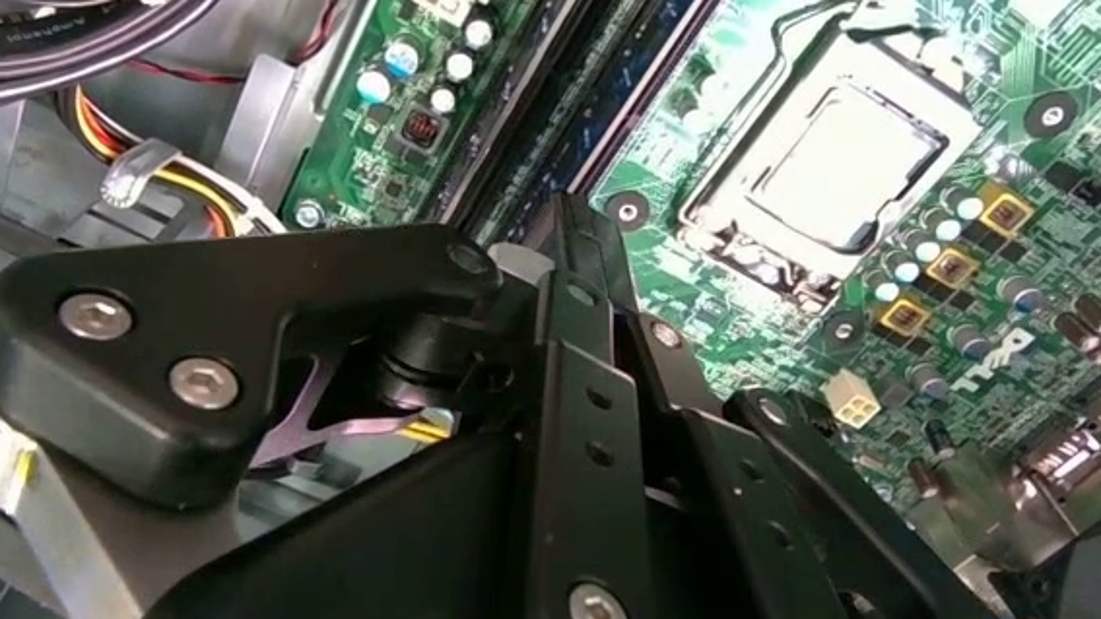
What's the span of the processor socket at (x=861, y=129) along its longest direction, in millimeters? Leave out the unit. 71
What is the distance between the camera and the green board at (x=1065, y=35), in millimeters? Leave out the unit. 178
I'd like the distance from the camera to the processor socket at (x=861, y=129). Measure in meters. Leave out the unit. 0.186
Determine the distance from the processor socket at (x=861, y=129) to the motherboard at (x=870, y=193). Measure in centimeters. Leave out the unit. 1.8
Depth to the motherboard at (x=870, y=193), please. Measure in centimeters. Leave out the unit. 19.5
